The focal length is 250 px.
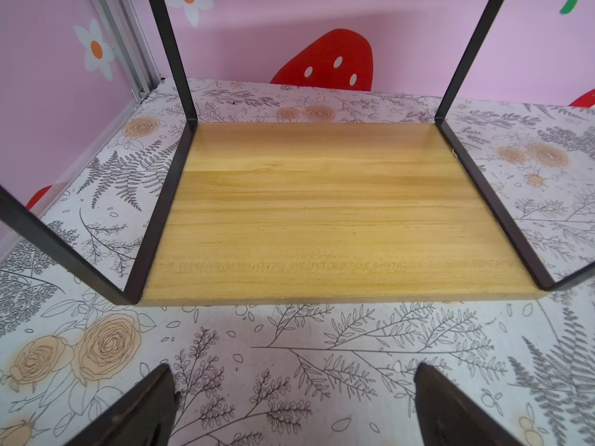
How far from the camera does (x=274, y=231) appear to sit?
200 mm

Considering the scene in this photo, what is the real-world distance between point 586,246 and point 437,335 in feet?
0.50

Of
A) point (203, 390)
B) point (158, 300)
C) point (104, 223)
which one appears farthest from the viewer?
point (104, 223)

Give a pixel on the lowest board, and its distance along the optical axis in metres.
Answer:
[337,213], 0.211 metres

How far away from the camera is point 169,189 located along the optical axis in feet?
0.73

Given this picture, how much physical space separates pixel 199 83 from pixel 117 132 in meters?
0.13

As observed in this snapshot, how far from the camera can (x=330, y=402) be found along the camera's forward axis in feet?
0.45

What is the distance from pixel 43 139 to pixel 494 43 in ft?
1.76

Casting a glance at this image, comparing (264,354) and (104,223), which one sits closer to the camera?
(264,354)

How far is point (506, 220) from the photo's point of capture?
200mm

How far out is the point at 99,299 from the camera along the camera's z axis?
0.17 meters

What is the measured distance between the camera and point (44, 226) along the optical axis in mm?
102

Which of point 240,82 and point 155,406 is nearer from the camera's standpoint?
point 155,406

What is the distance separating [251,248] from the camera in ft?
0.63

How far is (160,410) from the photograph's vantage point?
0.07 metres

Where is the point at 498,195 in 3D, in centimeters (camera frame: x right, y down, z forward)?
(18.5, -2.4, 22.8)

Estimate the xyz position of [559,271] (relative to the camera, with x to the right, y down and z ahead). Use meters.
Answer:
(0.194, 0.034, 0.182)

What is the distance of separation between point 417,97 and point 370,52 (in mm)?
84
